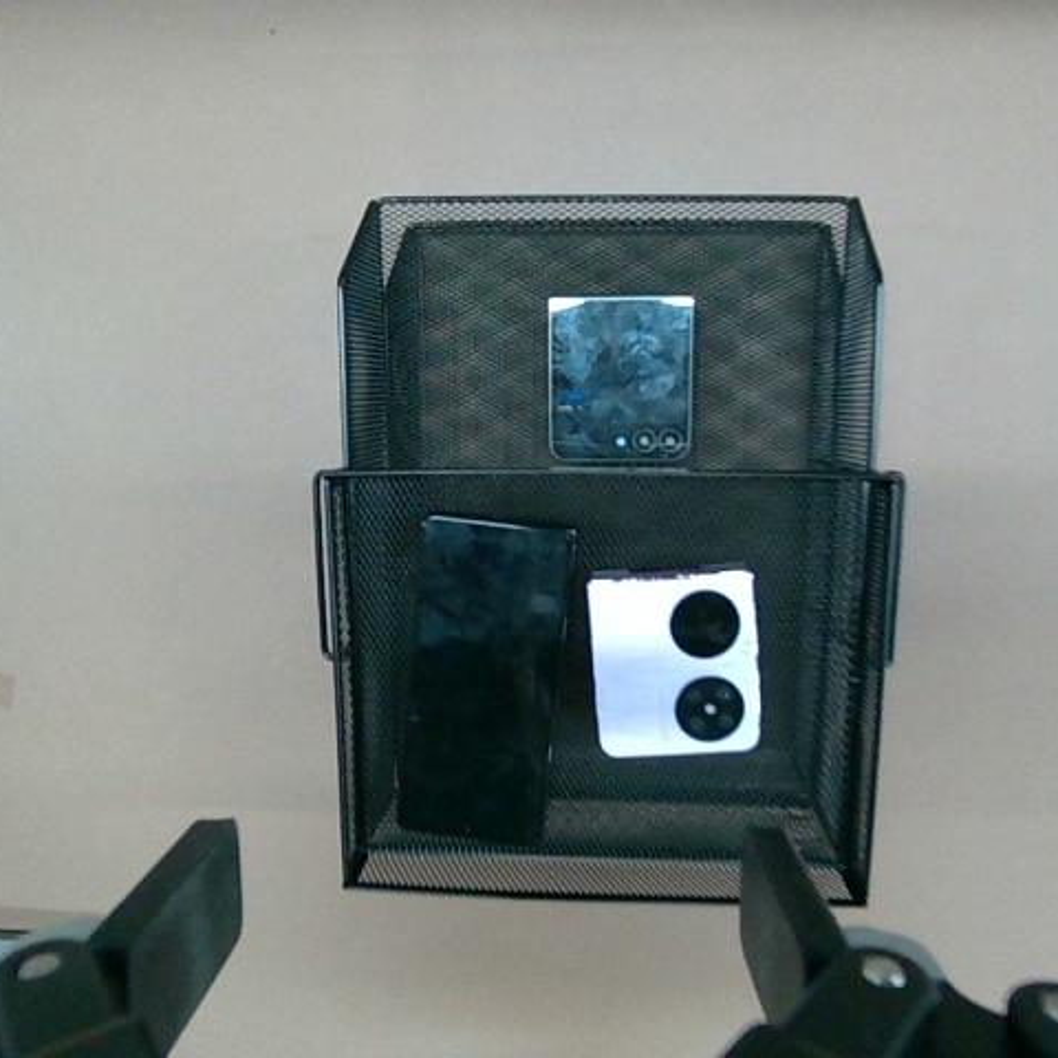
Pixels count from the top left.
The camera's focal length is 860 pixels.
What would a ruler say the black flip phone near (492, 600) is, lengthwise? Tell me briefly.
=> Maybe 15.3 cm.
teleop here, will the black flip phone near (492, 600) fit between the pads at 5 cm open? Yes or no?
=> no
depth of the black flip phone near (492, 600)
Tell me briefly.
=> About 39.5 cm.
